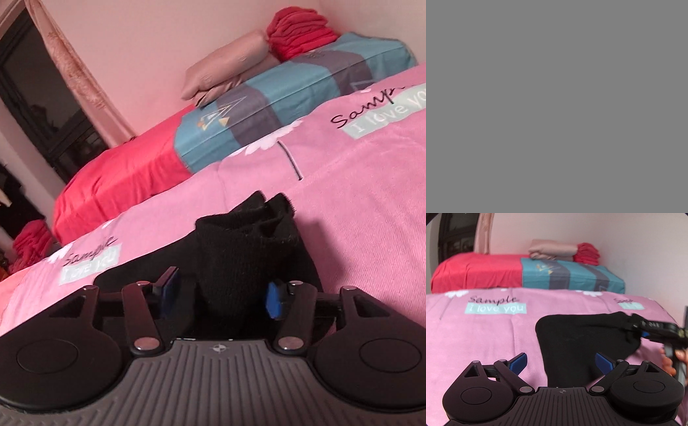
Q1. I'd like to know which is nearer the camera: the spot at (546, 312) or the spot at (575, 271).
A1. The spot at (546, 312)

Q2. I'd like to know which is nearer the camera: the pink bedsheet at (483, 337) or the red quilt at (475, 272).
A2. The pink bedsheet

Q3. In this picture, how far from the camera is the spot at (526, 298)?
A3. 15.4in

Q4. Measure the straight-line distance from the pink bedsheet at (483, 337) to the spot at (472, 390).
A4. 9.2in

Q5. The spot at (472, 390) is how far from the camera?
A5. 1.9in

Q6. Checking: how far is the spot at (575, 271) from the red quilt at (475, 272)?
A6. 29.7in

